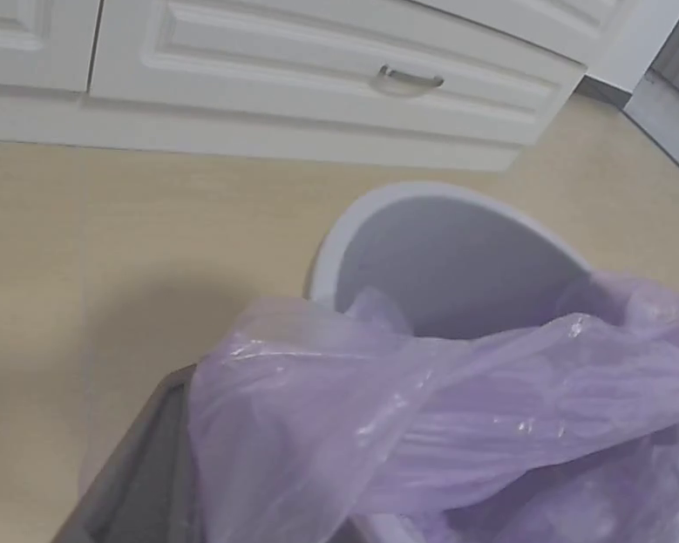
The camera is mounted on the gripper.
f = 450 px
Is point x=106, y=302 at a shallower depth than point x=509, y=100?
yes
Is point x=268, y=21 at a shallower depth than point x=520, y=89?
yes
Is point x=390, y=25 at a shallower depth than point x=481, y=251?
no
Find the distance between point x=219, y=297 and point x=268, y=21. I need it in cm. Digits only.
29.0
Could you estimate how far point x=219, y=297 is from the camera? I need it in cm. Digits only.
43.7
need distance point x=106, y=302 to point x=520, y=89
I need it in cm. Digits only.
68.4
